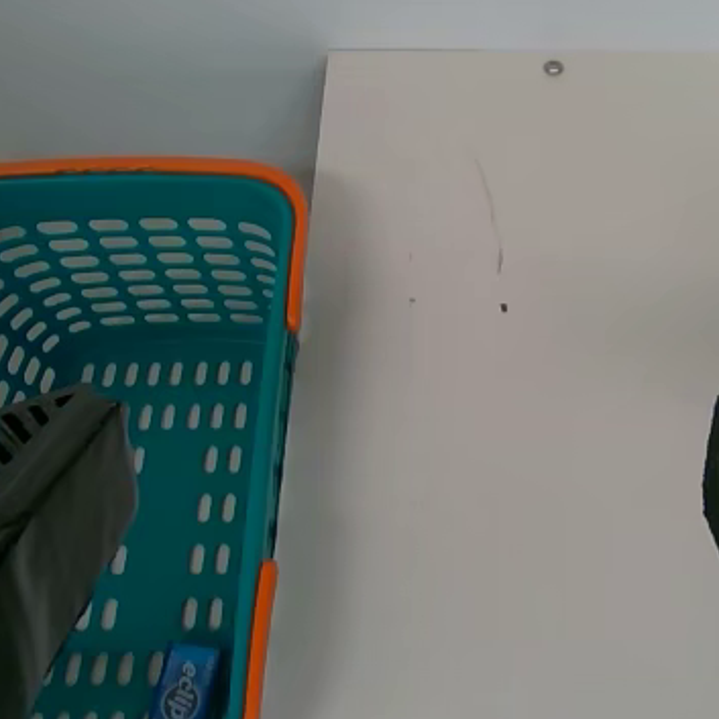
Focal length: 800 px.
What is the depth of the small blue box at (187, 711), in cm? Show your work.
True span ≈ 3.7 cm
Opposite edges: (153, 703), (207, 716)
Span in pixels = √((207 − 153)² + (716 − 703)²) = 56 px
Depth = focal length × true span / span in pixels = 800 × 3.7 / 56 = 52.9 cm
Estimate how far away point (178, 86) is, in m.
0.64
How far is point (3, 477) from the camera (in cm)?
9.0
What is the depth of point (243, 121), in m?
0.67
